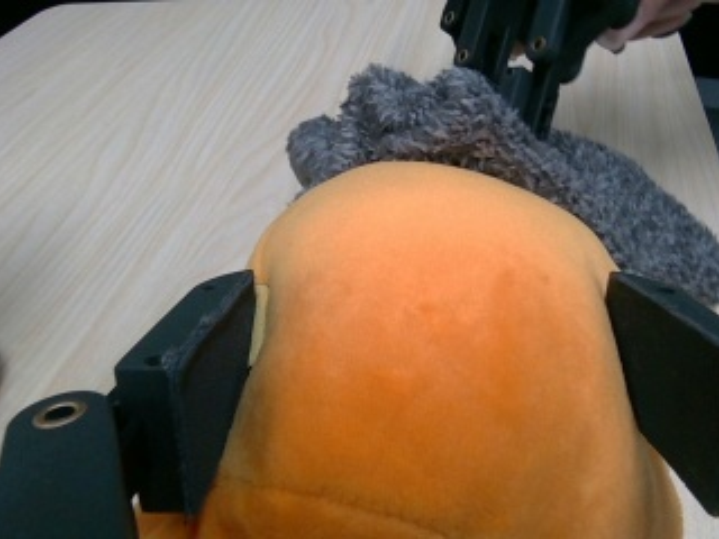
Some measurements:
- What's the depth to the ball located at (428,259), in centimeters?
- Roughly 8.8 centimeters
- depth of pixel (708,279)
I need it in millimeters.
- Roughly 173 millimeters
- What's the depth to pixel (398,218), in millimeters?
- Roughly 94 millimeters
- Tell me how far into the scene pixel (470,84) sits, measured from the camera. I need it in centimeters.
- Roughly 14.4 centimeters
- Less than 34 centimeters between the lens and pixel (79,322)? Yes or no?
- Yes
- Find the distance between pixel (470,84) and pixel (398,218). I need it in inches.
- Roughly 2.9 inches
